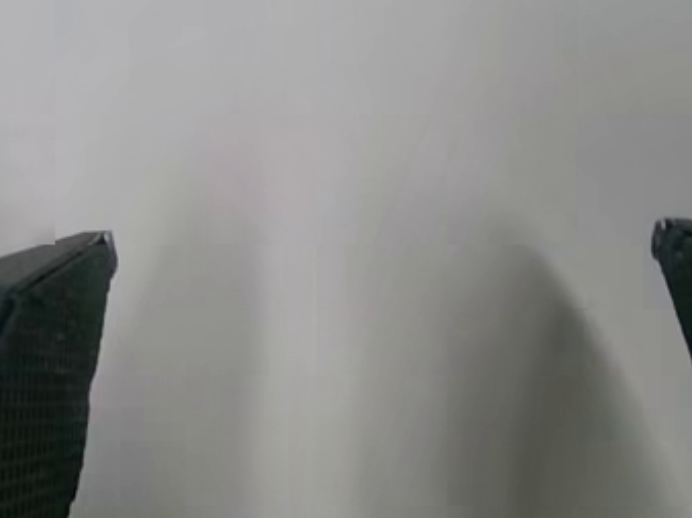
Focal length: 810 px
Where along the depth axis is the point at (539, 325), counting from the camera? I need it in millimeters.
117 mm
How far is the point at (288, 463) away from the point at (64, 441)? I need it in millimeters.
34 mm
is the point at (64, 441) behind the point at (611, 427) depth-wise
no
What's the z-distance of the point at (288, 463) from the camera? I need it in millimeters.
106 mm
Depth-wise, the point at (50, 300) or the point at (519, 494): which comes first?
the point at (50, 300)
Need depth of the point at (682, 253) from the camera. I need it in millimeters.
96 mm
